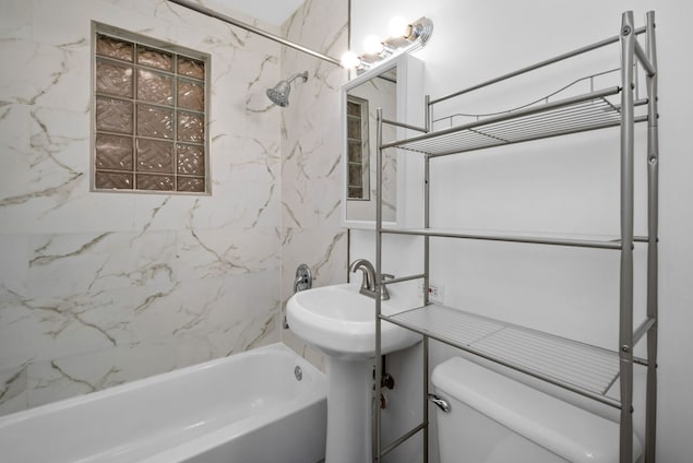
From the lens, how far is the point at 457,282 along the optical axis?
111cm

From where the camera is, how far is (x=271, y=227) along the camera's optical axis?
213cm

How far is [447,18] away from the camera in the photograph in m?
1.13

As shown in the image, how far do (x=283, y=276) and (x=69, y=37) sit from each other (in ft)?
5.49

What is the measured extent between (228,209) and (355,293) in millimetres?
1026

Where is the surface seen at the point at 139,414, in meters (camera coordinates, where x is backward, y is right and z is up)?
(-1.64, -1.08, -0.96)

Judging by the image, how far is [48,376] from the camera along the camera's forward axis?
152 centimetres

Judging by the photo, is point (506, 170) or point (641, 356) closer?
point (641, 356)

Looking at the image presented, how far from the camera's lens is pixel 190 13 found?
1.80m

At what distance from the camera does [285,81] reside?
5.80ft

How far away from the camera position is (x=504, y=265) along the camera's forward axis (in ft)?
3.23

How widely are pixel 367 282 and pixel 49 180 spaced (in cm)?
158

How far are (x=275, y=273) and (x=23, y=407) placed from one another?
53.2 inches

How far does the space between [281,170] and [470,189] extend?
1432 millimetres

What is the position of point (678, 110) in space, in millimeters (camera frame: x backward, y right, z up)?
(-688, 731, 266)

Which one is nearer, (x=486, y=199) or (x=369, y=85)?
(x=486, y=199)

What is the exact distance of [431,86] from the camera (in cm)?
119

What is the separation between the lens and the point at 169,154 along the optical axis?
185 cm

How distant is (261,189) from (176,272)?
72 centimetres

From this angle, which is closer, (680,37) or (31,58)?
(680,37)

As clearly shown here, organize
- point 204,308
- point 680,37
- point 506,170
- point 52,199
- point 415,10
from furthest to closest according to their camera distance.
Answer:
point 204,308, point 52,199, point 415,10, point 506,170, point 680,37

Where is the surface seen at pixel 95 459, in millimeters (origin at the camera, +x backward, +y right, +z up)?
(-1489, -1194, -1083)

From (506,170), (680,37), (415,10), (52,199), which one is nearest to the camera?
(680,37)
